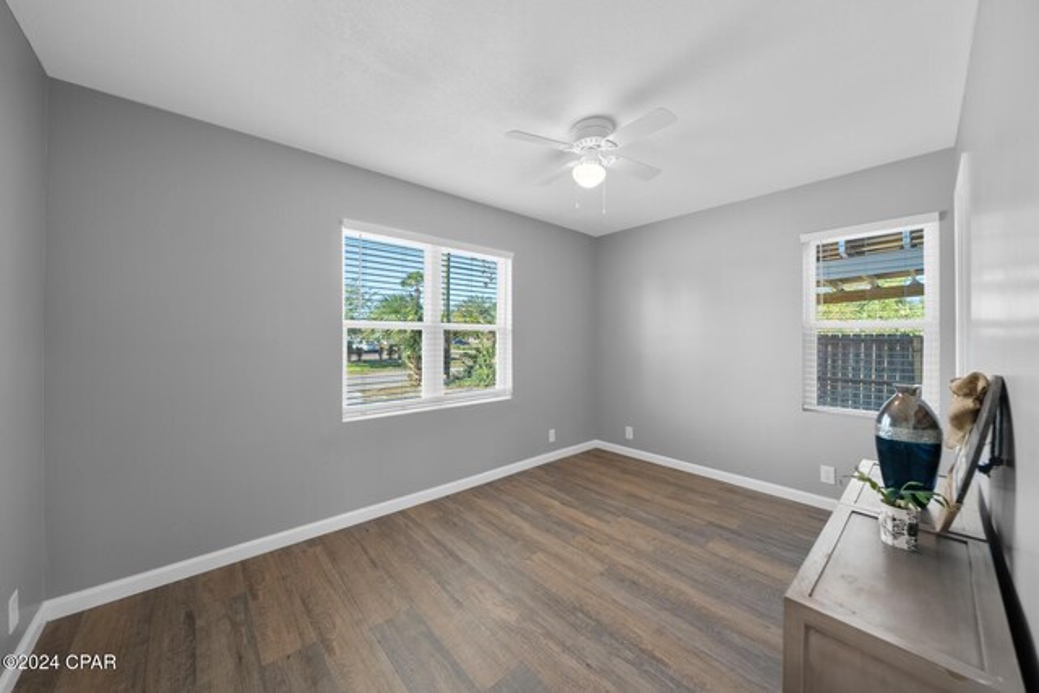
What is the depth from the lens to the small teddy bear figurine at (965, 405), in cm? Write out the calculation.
Edge pixels: (977, 371), (951, 448)
True span across the view ≈ 23.4 cm
Apparent span = √((977 − 951)² + (448 − 371)²) = 81 px
Focal length ≈ 400 px
Distance = focal length × true span ÷ apparent span = 400 × 23.4 ÷ 81 = 115.6 cm
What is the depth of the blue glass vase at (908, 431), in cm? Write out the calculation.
Edge pixels: (905, 384), (899, 489)
True span across the view ≈ 38.4 cm
Apparent span = √((905 − 899)² + (489 − 384)²) = 105 px
Distance = focal length × true span ÷ apparent span = 400 × 38.4 ÷ 105 = 146.3 cm
